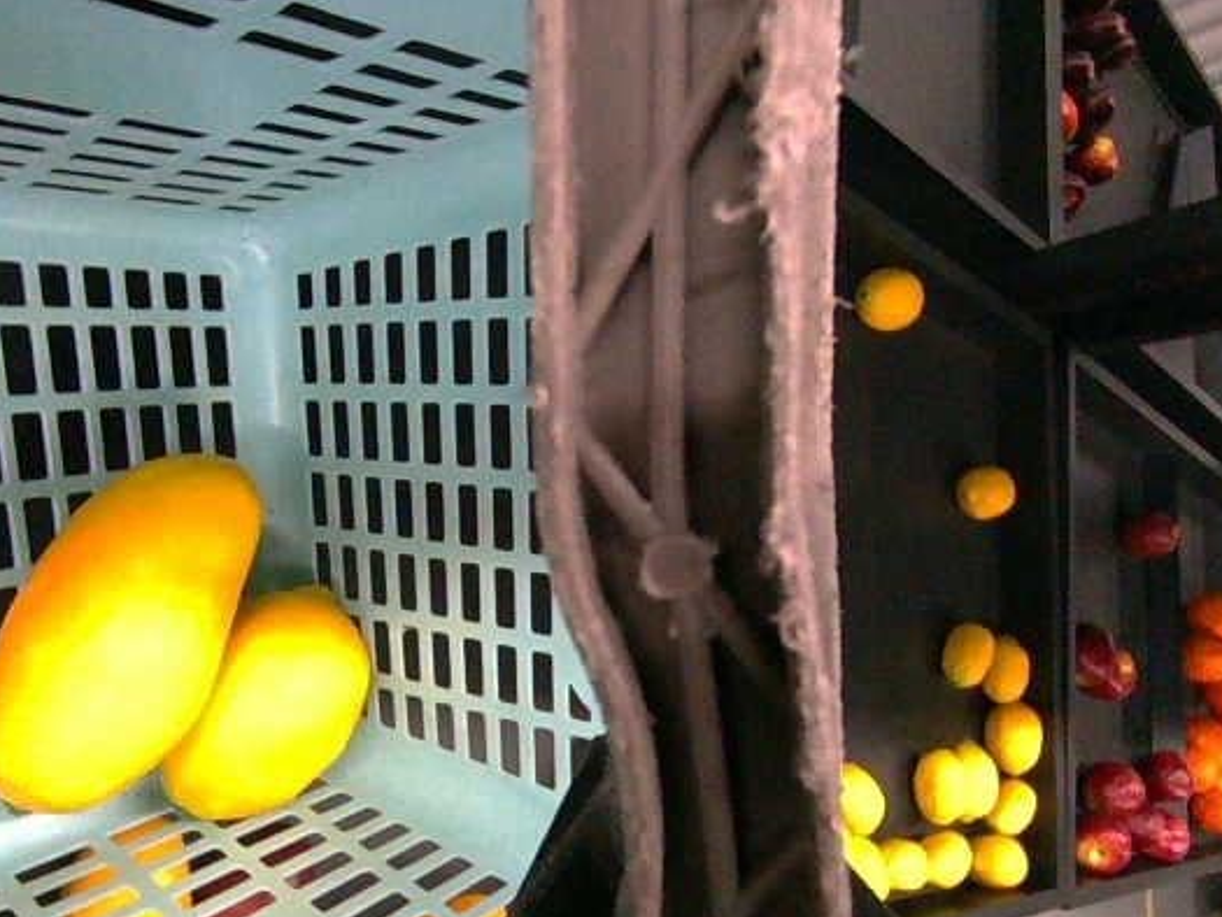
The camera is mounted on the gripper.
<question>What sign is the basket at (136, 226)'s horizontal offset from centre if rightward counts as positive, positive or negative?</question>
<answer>negative</answer>
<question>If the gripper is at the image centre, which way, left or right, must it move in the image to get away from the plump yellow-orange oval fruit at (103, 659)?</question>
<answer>right</answer>
